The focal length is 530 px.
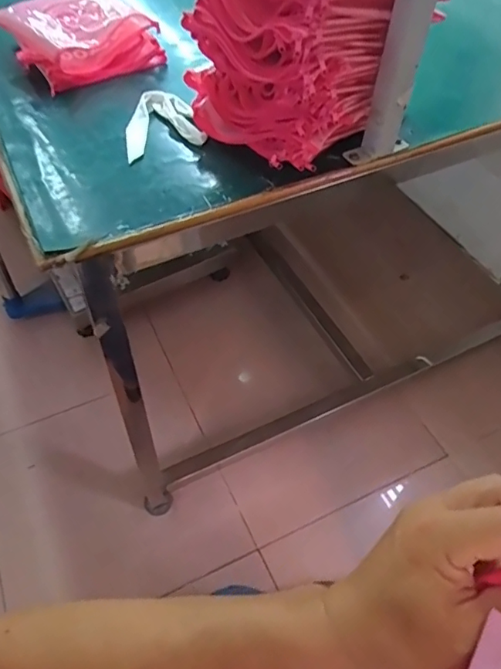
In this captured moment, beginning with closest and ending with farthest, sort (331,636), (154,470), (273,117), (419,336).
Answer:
1. (331,636)
2. (273,117)
3. (154,470)
4. (419,336)

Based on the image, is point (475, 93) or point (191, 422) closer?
point (191, 422)

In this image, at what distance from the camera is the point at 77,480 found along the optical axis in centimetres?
125.6

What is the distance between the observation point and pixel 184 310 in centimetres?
159.2

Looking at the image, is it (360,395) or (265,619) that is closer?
(265,619)

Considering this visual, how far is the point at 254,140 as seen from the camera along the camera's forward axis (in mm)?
670

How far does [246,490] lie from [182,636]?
94.9 centimetres

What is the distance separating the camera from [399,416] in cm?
127.5

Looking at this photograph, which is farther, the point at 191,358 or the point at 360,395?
the point at 191,358

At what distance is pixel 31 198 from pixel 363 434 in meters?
0.909

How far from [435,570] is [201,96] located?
64.9 centimetres

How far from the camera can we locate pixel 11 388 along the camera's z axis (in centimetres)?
162.0

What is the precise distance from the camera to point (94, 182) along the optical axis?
2.174 ft

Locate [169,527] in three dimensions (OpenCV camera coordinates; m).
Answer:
(-0.185, 0.438, 1.218)

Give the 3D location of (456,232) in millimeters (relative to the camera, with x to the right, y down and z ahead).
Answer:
(681, -339, 1774)

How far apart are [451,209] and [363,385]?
2.759ft

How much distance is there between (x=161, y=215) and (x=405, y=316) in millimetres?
1300

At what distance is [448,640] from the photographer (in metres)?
0.263

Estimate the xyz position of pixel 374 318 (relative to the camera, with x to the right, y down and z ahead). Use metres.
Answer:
(0.411, -0.053, 1.776)

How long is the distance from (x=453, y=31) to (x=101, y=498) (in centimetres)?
156.2

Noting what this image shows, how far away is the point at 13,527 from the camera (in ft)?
4.214

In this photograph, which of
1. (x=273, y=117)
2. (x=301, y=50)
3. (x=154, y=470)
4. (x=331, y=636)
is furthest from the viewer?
(x=154, y=470)

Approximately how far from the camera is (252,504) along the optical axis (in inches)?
48.57
